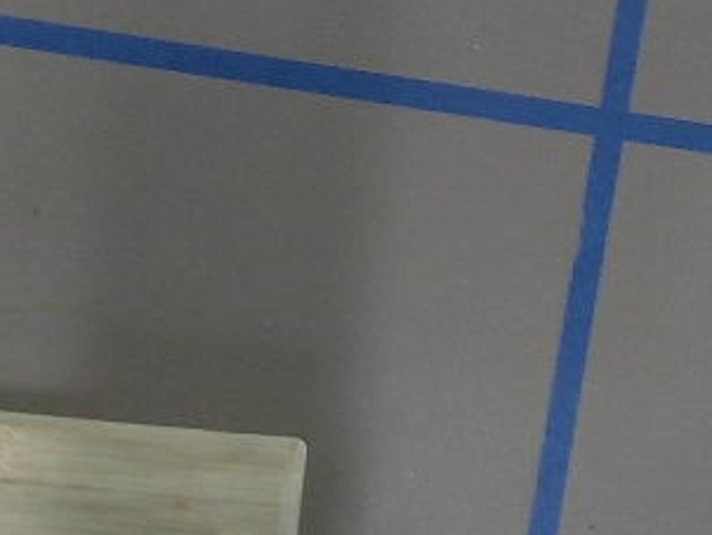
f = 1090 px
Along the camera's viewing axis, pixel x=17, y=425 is 36.3 cm out.
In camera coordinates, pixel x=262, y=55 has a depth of 36.8 cm.
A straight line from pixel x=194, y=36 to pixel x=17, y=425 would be 13.7 cm long.
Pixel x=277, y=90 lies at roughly 36.8 cm from the camera.
